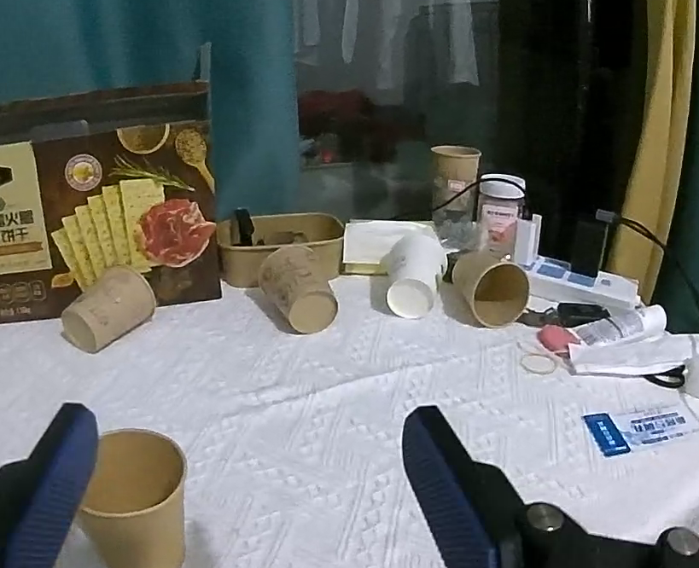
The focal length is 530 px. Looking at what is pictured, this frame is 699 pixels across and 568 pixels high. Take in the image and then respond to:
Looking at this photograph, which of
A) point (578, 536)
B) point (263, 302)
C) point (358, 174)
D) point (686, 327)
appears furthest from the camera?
point (358, 174)

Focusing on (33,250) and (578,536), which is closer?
(578,536)

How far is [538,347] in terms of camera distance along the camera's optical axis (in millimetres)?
538

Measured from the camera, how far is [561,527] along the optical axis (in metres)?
0.08

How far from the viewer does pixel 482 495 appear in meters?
0.09

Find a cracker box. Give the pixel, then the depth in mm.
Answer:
[77,205], 517 mm

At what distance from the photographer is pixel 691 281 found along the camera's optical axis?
0.94 metres

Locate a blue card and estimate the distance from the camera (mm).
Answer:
[640, 429], 411 mm

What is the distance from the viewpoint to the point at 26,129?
0.46 m

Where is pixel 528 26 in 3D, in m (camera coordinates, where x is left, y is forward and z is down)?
(-0.480, 1.158, -0.632)

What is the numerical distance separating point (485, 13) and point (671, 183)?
696 millimetres

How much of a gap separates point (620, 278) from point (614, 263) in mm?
412

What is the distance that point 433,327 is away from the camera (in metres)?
0.58

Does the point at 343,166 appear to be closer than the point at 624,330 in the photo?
No

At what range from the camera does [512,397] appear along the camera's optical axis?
0.46 metres

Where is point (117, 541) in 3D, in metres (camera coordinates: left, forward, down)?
(0.121, 0.241, 0.144)

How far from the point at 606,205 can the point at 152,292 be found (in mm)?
1042

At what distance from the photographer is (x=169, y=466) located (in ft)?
0.93

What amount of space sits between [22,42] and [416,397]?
2.032ft

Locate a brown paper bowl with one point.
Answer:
(282, 246)

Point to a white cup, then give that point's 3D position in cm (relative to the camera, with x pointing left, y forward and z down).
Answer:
(415, 275), at (-7.3, 57.9, -1.0)
